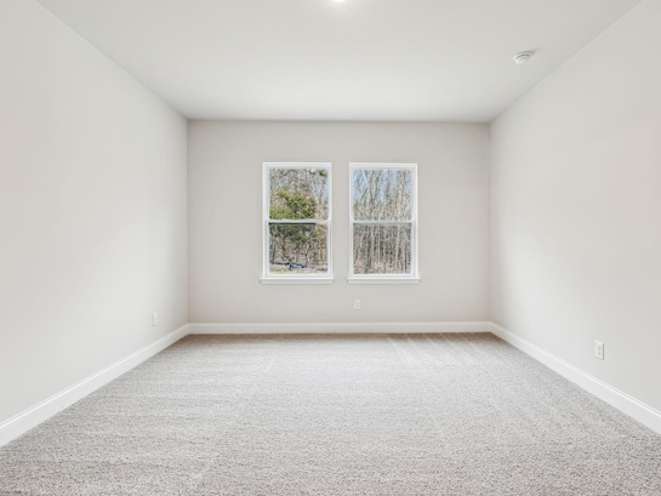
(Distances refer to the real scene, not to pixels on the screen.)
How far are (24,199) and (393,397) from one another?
257cm

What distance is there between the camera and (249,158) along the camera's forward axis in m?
4.60

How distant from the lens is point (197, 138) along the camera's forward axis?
461 centimetres

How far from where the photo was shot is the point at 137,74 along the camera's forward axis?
3406 mm

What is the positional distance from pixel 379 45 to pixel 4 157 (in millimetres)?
2400

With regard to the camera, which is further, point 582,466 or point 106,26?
point 106,26

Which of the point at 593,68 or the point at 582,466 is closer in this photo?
the point at 582,466

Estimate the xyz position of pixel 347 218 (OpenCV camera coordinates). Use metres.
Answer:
(0.21, -0.35, 4.63)

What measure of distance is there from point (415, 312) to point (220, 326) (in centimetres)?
232

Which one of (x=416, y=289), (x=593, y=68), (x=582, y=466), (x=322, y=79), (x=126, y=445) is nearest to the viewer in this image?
(x=582, y=466)

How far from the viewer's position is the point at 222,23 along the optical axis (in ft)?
8.47

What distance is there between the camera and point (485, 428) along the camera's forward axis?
2.17 metres

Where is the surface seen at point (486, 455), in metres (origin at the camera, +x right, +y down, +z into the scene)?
(0.79, 1.04, 1.89)

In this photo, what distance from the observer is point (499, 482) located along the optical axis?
1.67 metres

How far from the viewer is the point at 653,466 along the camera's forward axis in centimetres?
176

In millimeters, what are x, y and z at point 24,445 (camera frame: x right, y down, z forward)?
(-1603, 1042, 2114)

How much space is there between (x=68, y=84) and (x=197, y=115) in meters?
1.85

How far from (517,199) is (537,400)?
2065mm

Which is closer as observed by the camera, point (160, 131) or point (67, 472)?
point (67, 472)

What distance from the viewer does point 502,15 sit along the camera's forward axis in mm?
2404

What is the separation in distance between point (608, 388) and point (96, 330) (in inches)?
143

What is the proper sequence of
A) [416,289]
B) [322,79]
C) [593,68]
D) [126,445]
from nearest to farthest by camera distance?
[126,445] → [593,68] → [322,79] → [416,289]

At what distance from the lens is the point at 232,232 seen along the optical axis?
4609 mm
